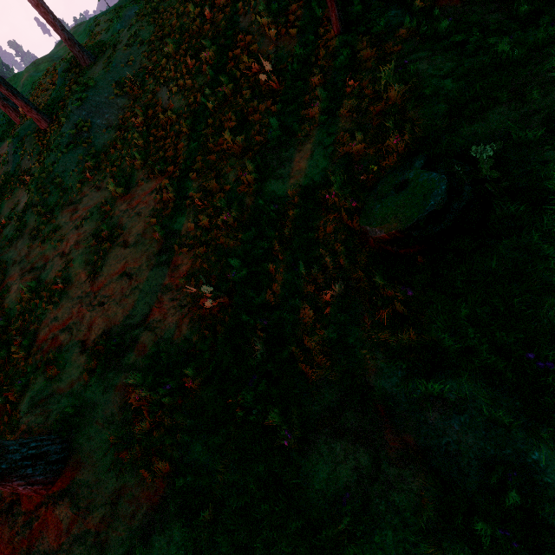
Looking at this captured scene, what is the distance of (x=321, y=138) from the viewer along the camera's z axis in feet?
18.2

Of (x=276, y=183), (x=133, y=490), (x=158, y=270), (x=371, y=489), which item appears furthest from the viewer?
(x=158, y=270)

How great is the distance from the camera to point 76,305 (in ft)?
25.7

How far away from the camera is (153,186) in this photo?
8.98 meters

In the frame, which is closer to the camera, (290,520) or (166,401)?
(290,520)

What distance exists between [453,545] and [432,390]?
148cm

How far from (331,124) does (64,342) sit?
8.34 metres

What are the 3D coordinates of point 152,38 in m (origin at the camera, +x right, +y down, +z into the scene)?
(-5.86, -11.18, 12.98)

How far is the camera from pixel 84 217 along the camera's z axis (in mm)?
9945

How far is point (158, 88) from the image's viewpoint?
36.5ft

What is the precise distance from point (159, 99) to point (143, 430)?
11604 mm

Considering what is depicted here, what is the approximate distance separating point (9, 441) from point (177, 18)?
15166 millimetres

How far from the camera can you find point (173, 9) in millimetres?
12773

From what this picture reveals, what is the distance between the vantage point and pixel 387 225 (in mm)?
3453

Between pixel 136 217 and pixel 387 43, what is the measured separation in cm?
786

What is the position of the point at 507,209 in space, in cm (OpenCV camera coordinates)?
(259, -77, 312)

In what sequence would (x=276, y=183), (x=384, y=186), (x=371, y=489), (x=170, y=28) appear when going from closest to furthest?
1. (x=371, y=489)
2. (x=384, y=186)
3. (x=276, y=183)
4. (x=170, y=28)

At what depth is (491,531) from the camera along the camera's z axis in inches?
104

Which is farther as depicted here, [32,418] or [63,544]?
[32,418]

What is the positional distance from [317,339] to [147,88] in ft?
43.7

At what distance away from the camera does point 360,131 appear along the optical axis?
16.1 feet

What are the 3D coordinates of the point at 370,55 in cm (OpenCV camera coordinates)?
(192, -456, 571)

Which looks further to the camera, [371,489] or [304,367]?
[304,367]
